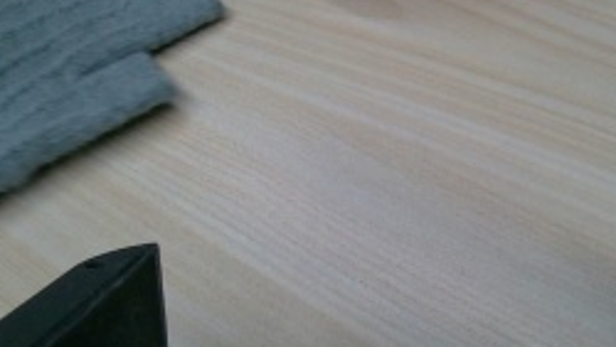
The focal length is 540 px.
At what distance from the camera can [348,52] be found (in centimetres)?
18.2

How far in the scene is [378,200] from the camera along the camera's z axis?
0.15 m

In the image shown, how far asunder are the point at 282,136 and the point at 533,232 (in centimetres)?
7.7

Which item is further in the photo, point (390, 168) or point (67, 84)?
point (67, 84)

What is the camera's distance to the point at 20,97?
173 mm

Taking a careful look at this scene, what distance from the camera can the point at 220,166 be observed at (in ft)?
0.53

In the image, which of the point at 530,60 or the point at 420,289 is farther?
the point at 530,60

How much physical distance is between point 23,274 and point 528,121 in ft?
0.48

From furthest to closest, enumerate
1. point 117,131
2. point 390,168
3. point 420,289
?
point 117,131, point 390,168, point 420,289

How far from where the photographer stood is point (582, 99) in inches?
6.14

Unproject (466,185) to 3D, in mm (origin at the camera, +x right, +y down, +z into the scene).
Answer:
(44, 3, 144)

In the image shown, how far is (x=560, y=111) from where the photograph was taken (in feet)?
0.51

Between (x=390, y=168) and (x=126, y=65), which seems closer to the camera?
(x=390, y=168)

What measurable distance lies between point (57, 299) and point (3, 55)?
14.4 cm

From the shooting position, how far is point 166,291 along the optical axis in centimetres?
13.9

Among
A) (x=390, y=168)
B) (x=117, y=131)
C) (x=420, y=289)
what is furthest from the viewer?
(x=117, y=131)

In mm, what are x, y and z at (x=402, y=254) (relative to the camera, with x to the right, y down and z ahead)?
(25, 21, 135)

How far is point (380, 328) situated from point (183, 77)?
0.356 feet

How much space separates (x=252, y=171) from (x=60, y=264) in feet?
0.19

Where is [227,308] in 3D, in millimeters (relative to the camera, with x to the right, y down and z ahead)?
(-20, 34, 134)

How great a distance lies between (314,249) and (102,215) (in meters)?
0.06

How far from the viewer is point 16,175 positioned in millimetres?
164

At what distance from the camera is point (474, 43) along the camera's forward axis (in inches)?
6.96
